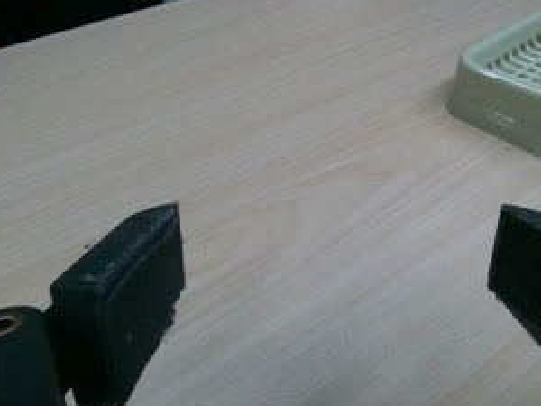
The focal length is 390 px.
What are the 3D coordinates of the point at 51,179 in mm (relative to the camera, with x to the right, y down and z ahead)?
(-130, -14, 244)

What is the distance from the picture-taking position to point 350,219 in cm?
19.3

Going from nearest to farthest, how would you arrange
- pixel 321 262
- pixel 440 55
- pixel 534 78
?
pixel 321 262 < pixel 534 78 < pixel 440 55

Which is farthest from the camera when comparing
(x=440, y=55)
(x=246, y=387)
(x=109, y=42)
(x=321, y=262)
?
(x=109, y=42)

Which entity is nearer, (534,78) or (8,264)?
(8,264)

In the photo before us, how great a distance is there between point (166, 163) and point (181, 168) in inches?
0.46

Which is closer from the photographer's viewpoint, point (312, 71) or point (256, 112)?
point (256, 112)

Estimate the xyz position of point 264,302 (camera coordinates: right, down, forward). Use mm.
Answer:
(-2, 42, 169)

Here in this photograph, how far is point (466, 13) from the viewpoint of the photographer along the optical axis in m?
0.34

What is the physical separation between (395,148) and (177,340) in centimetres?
15.4

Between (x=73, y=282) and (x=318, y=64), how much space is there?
27.2cm

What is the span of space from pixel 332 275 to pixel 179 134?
0.475 ft

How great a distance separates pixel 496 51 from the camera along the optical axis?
0.765ft

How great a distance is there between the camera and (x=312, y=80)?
286 mm

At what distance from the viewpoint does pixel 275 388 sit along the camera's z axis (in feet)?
0.47

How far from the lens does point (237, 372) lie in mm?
150

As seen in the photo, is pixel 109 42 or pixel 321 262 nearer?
pixel 321 262

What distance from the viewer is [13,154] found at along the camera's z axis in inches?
10.52

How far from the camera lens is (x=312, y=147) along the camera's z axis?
9.20 inches

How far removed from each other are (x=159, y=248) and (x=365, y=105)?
8.12 inches

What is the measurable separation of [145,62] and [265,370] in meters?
0.28

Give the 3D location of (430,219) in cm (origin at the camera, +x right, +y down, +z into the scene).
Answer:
(7.8, 0.8, 18.6)

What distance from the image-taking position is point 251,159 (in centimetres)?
23.3
